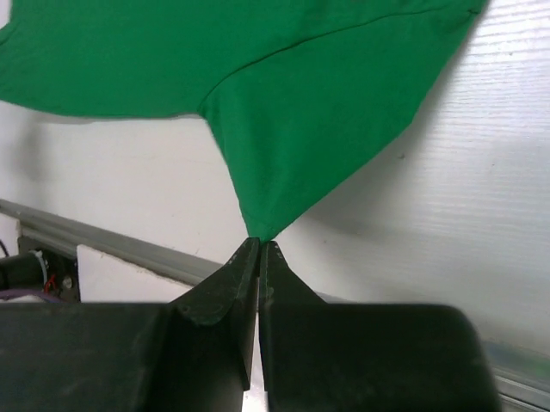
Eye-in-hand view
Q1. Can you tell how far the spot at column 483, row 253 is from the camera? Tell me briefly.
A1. Somewhere near 19.1 cm.

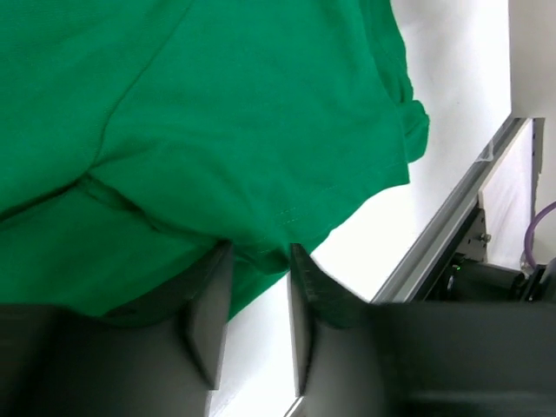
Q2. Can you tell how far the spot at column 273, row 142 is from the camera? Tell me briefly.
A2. Somewhere near 17.6 cm.

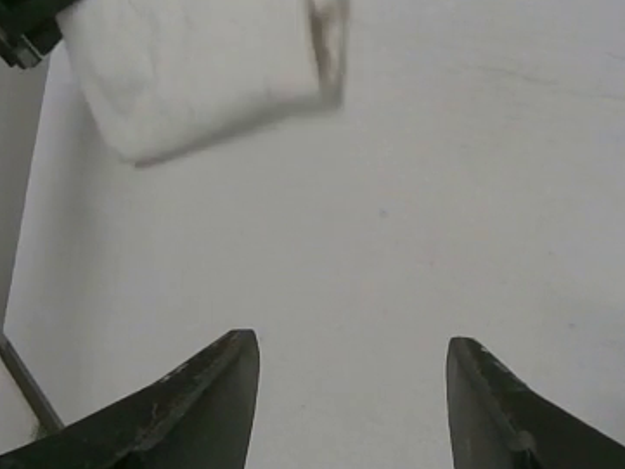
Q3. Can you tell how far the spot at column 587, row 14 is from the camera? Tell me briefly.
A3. Somewhere near 26.2 cm.

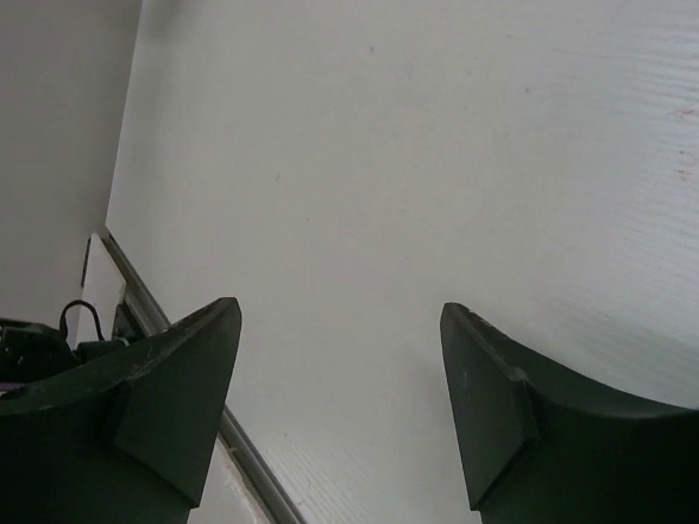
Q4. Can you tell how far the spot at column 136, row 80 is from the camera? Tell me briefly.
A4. Somewhere near 66.9 cm.

